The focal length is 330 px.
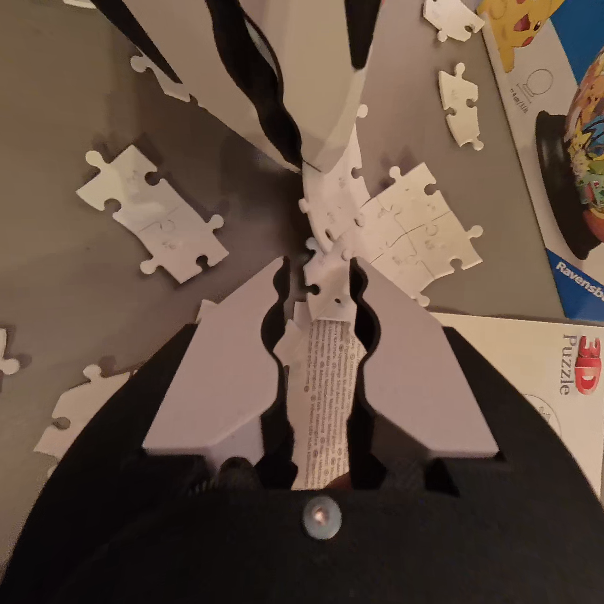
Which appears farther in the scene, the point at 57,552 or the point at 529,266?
the point at 529,266

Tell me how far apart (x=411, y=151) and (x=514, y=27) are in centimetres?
8.1

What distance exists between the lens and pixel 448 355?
3.25 inches

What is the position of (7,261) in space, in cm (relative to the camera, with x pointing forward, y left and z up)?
(13.1, 11.1, 1.6)

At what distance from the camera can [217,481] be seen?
66 millimetres

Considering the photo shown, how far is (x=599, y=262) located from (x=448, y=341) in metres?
0.14

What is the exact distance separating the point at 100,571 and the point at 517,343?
0.683ft

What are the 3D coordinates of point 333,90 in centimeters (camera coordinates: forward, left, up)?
(9.3, -1.0, 6.2)

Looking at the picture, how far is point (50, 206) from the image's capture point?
0.440 feet

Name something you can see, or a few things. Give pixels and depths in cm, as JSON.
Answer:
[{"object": "instruction sheet", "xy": [521, 367], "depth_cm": 18.6}]

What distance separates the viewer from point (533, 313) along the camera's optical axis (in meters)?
0.19

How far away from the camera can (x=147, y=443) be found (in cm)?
6.6

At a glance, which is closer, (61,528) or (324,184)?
(61,528)

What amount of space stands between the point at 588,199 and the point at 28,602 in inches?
9.23

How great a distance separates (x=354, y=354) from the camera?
0.16m

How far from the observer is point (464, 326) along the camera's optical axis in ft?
0.58

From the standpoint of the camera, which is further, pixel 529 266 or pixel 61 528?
pixel 529 266

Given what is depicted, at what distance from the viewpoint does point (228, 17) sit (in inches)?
3.53
